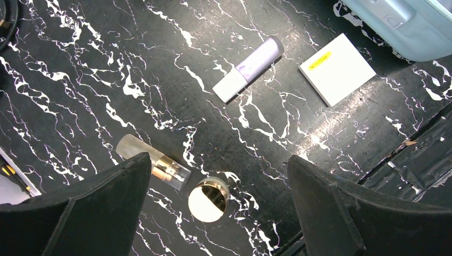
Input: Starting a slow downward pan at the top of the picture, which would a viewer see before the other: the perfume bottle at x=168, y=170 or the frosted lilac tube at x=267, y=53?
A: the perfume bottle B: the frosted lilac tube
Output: B
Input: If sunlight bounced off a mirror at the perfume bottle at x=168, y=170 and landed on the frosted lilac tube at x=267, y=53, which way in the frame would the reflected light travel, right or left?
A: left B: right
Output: B
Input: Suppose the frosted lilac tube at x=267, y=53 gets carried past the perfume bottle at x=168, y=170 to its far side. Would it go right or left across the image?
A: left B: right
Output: A
